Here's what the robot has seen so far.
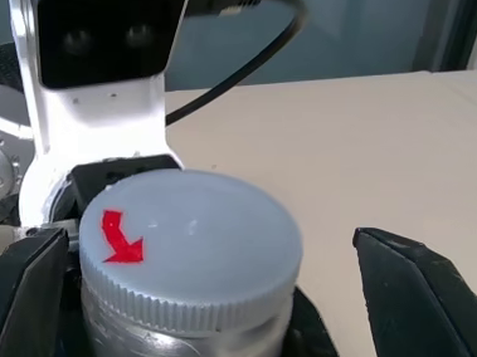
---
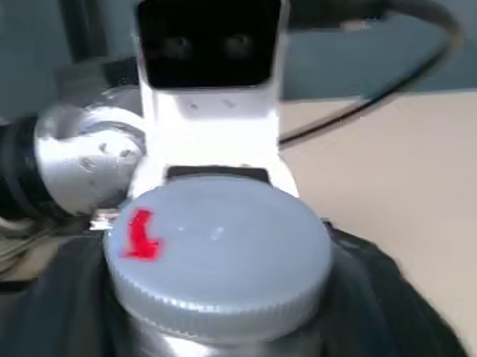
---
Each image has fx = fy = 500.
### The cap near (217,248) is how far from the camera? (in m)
0.107 meters

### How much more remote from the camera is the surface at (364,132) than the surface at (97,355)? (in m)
0.537 meters

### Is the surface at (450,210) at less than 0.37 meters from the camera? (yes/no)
no

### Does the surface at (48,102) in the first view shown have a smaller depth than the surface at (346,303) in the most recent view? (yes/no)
no

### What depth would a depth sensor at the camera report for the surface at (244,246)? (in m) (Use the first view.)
0.113 meters

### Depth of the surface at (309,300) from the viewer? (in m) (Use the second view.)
0.099 meters

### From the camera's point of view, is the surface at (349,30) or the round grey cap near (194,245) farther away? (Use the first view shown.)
the surface at (349,30)

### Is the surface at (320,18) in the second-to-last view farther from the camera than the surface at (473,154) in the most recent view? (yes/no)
yes

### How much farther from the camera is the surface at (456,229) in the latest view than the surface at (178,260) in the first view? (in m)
0.344 meters

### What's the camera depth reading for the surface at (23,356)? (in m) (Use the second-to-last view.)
0.085 meters

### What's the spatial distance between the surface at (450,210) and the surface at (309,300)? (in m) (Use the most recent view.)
0.415 meters

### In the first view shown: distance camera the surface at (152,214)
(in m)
0.120 meters

